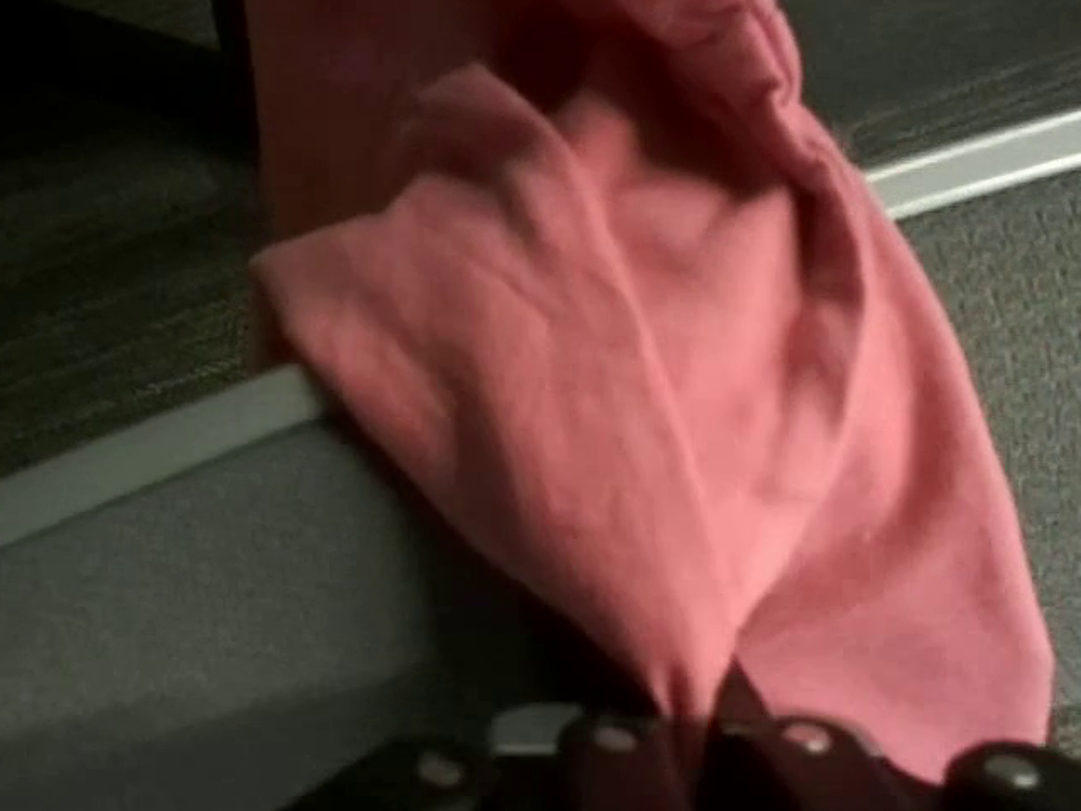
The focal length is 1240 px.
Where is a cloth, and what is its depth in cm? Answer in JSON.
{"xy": [593, 286], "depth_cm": 15.4}
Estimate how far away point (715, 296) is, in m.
0.16
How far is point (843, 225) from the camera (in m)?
0.16
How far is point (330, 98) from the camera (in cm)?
20.5
